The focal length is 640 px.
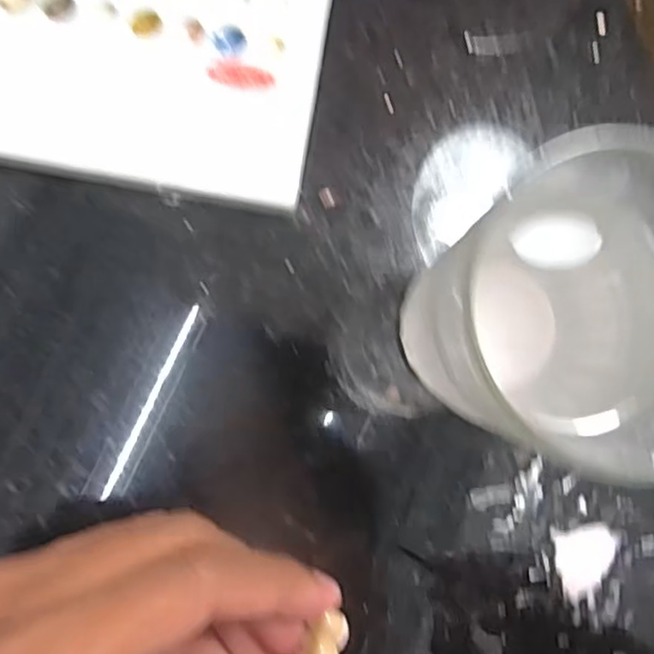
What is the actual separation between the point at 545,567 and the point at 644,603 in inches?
1.40

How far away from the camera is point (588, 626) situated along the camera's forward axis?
216mm

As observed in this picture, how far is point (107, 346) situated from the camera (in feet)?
0.662

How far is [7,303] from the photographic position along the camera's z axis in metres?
0.197

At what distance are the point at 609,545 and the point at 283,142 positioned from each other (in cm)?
17.1

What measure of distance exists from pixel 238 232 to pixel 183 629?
116mm

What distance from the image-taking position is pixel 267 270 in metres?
0.209

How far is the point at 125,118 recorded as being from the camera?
0.200 metres

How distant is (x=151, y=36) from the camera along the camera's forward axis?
199 mm

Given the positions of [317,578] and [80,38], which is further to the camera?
[80,38]

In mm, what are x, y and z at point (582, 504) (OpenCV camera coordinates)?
(84, 58, 219)

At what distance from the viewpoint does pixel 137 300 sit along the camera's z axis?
20.4 cm

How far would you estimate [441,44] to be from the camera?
221 mm

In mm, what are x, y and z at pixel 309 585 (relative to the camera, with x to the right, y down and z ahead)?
(-6, 67, 171)

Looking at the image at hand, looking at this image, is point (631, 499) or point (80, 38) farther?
point (631, 499)

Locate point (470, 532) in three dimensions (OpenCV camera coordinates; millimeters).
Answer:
(45, 66, 213)

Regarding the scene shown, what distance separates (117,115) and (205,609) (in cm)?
14.8

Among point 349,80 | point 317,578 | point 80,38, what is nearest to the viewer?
point 317,578

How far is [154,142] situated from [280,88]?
44mm

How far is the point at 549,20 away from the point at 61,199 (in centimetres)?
18.3

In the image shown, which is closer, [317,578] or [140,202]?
[317,578]

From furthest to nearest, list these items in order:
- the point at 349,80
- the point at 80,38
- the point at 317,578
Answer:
the point at 349,80
the point at 80,38
the point at 317,578

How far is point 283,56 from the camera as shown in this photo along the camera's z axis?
204mm
